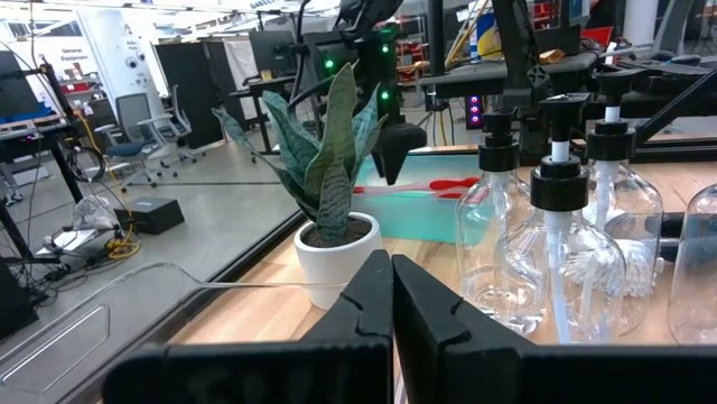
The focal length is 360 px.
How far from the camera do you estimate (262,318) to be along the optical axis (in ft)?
1.442

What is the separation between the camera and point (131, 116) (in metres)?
4.032

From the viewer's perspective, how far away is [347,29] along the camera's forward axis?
1.445ft

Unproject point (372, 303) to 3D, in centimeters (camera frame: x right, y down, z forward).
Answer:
(0.2, 1.9, 7.2)

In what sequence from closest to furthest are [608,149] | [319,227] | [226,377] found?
1. [226,377]
2. [608,149]
3. [319,227]

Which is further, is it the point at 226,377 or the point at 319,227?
the point at 319,227

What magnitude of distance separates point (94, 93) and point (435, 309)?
5.228m

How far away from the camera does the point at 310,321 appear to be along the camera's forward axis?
0.413 m

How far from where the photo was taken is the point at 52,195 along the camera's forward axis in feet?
12.154

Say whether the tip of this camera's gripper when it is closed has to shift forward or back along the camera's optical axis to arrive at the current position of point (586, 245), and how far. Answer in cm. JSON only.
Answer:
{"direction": "forward", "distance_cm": 11.2}

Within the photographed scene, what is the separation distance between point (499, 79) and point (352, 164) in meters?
0.451

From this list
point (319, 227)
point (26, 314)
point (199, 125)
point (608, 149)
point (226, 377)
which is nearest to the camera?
point (226, 377)

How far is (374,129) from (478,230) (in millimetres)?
182

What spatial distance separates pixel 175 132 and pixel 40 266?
211.6 centimetres

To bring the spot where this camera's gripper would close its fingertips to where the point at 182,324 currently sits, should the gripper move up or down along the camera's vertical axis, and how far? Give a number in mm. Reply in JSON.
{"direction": "down", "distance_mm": 131}

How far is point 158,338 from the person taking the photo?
0.433 m

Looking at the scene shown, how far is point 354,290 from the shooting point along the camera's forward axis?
0.259 ft

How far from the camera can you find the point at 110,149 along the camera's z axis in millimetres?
3919

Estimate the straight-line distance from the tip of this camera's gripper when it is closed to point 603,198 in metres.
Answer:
0.195

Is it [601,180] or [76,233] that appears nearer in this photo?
[601,180]

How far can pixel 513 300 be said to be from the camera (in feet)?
0.866

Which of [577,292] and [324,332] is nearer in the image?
[324,332]

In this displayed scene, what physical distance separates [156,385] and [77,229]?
3.691 metres

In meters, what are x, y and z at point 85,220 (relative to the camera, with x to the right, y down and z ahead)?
(-2.243, 0.121, 2.915)

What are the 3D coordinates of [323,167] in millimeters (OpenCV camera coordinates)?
(-39, -38, 369)

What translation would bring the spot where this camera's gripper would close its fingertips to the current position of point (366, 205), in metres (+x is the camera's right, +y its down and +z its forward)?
(-0.003, -0.019, 0.419)

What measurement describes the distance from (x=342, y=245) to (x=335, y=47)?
0.241 m
